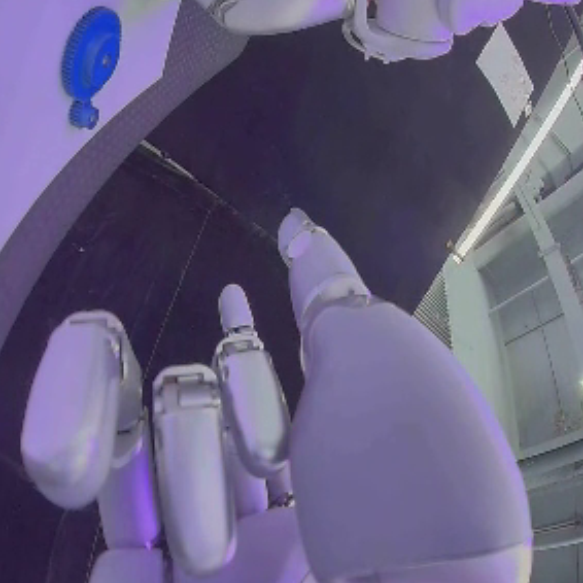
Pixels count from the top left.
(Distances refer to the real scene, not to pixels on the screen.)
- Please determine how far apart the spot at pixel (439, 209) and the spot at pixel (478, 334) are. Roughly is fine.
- about 159 cm
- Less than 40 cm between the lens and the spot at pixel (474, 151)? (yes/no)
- no
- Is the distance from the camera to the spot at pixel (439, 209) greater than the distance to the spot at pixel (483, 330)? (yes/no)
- no
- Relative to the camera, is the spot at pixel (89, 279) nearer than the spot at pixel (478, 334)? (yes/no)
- yes
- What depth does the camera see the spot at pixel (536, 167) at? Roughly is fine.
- about 236 cm
